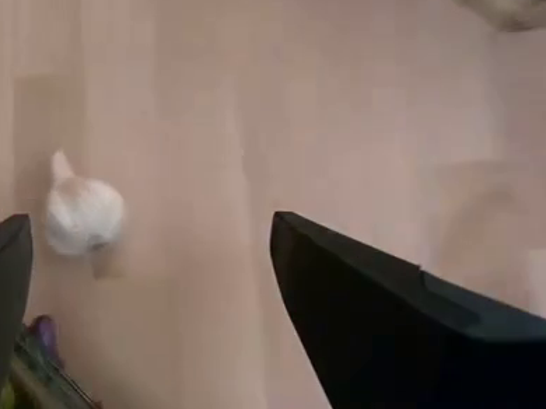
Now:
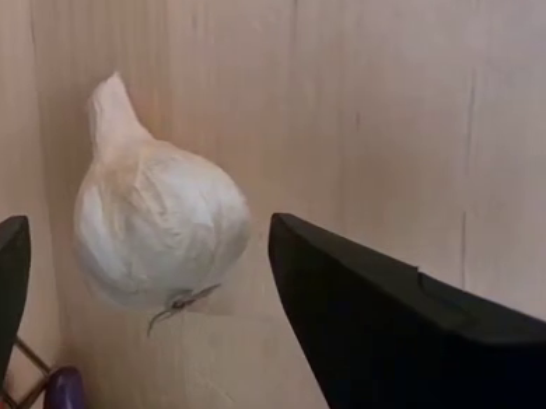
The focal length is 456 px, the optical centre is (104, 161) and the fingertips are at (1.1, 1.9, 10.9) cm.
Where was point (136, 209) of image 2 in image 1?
[79, 195]
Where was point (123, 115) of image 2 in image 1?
[66, 168]
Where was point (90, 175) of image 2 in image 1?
[54, 188]
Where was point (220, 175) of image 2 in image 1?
[114, 188]
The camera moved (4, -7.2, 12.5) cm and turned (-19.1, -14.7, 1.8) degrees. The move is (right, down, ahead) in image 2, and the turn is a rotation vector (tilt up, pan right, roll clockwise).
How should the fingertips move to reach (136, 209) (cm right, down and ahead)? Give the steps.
Same point in image 1: (79, 195)
Lens distortion: small
Corrected for the turn = (79, 195) rotated by (19.1, 14.7, -1.8) degrees = (198, 37)
Disparity in y = 37 − 209 = -172 px
Pixels from centre = 37 − 161 = -124 px
Depth = (focal length × move down − pixels from centre × move ahead) ÷ disparity = (456 × (-7.2) − (-124) × 12.5) ÷ (-172) = (-3283.2 − (-1550)) ÷ (-172) = -1733.2 ÷ (-172) = 10.1 cm
Right of the camera = (x − centre x) × depth ÷ focal length = (136 − 104) × 10.1 ÷ 456 = 0.7 cm
Down from the camera = (y − centre y) × depth ÷ focal length = (209 − 161) × 10.1 ÷ 456 = 1.1 cm
From the fingertips = (right, down, depth) − fingertips = (0.7, 1.1, 10.1) − (1.1, 1.9, 10.9) = (-0.4, -0.8, -0.8) cm
Between the fingers? maybe
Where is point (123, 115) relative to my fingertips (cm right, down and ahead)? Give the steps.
Same point in image 1: (66, 168)
Lens distortion: small
Corrected for the turn = (66, 168) rotated by (19.1, 14.7, -1.8) degrees = (184, 9)
Disparity in y = 9 − 115 = -106 px
Pixels from centre = 9 − 161 = -152 px
Depth = (focal length × move down − pixels from centre × move ahead) ÷ disparity = (456 × (-7.2) − (-152) × 12.5) ÷ (-106) = (-3283.2 − (-1900)) ÷ (-106) = -1383.2 ÷ (-106) = 13.0 cm
Right of the camera = (x − centre x) × depth ÷ focal length = (123 − 104) × 13.0 ÷ 456 = 0.5 cm
Down from the camera = (y − centre y) × depth ÷ focal length = (115 − 161) × 13.0 ÷ 456 = -1.3 cm
From the fingertips = (right, down, depth) − fingertips = (0.5, -1.3, 13.0) − (1.1, 1.9, 10.9) = (-0.6, -3.2, 2.1) cm
Between the fingers? no
